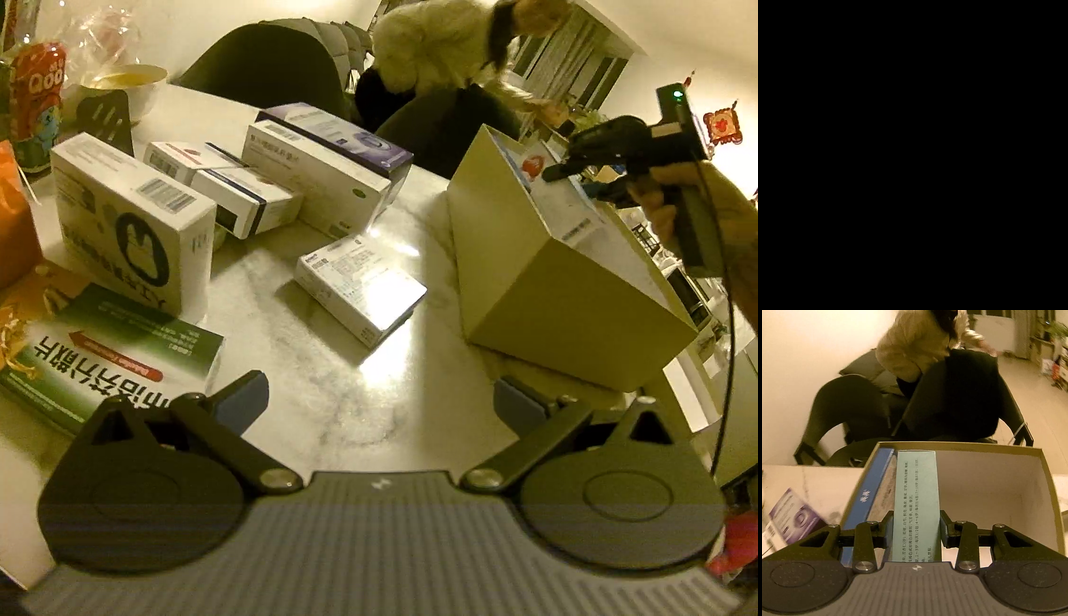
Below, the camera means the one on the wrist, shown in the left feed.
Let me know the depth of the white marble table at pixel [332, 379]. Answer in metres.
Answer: 0.213 m.
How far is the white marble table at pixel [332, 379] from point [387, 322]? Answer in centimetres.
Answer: 5.2 cm.
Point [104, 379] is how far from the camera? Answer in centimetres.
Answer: 12.7 cm.
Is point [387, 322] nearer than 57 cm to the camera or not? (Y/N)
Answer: Y.
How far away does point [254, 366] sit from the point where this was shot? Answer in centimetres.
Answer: 19.6 cm.
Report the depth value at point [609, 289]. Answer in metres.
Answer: 0.229 m.
